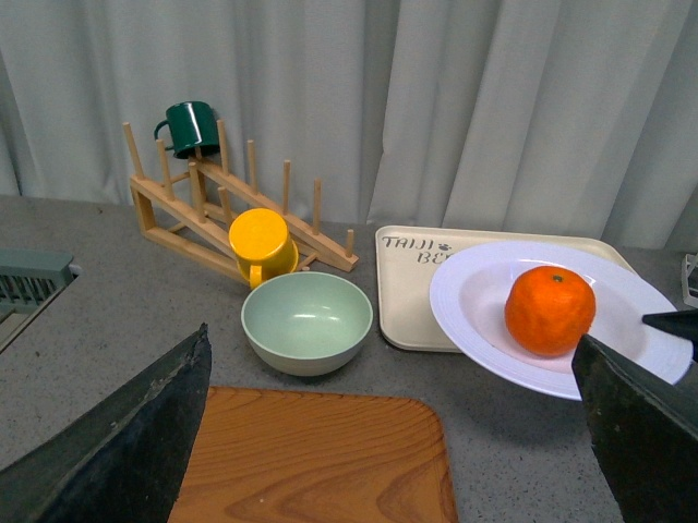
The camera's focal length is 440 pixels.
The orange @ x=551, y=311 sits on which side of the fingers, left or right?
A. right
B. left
A.
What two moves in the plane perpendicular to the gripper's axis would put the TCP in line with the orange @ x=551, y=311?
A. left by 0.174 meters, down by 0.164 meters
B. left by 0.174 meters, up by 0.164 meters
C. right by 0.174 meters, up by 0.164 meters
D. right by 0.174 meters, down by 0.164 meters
D.
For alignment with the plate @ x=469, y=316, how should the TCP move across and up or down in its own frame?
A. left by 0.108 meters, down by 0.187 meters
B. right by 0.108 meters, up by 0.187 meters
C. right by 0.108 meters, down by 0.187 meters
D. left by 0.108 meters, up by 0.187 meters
C.
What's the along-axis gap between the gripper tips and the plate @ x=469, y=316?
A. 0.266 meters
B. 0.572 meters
A.
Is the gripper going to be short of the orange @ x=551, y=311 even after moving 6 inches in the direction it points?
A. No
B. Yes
B.
